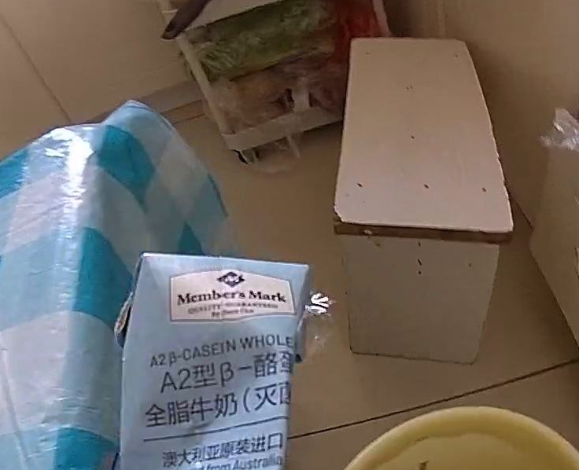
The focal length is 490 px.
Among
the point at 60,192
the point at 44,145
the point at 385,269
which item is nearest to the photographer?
the point at 60,192

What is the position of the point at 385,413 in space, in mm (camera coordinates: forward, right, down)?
(567, 125, 214)

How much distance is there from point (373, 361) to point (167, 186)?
1.253ft

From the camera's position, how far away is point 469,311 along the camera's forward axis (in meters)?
0.521

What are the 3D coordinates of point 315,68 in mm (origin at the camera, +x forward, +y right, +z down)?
(856, 57, -307)

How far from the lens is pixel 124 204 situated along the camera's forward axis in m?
0.283

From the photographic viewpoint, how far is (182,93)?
1.055 meters

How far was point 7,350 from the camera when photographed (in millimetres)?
191

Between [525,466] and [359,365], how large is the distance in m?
0.322

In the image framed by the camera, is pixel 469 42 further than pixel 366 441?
Yes

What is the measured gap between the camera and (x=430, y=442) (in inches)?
12.86

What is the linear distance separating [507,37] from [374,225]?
0.343 m

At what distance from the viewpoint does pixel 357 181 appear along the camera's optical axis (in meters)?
0.466

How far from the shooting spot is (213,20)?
703 mm

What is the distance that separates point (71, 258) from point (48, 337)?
1.80 inches

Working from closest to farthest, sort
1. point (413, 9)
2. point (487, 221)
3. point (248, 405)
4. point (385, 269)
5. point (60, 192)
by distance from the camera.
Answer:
point (248, 405)
point (60, 192)
point (487, 221)
point (385, 269)
point (413, 9)

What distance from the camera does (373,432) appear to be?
55.3 cm

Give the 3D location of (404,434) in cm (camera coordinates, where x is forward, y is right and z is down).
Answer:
(30.6, 8.3, 13.1)

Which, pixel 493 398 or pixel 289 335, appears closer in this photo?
pixel 289 335

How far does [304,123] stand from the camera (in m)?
0.889

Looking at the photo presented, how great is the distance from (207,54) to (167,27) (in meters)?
0.134

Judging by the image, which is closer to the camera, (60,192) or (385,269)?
(60,192)

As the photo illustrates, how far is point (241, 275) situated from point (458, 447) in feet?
0.990
